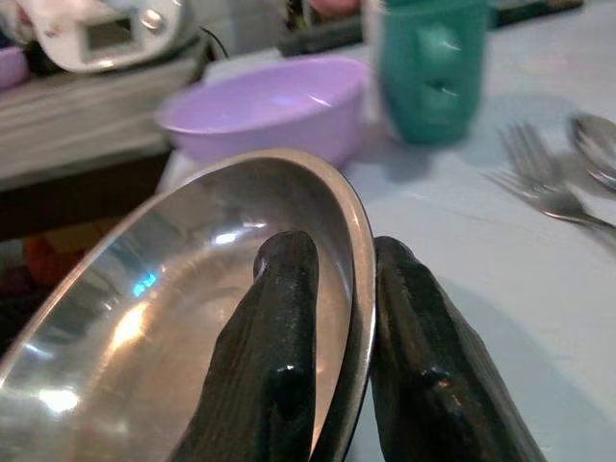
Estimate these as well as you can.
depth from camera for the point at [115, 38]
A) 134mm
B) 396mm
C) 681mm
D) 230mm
C
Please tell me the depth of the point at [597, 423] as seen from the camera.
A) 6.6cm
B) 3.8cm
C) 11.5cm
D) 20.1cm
C
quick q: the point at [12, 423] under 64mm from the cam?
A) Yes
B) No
B
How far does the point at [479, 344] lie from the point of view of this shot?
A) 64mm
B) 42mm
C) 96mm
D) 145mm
A
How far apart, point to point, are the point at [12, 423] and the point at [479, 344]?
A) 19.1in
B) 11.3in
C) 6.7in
C
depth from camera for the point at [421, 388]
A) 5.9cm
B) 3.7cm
A
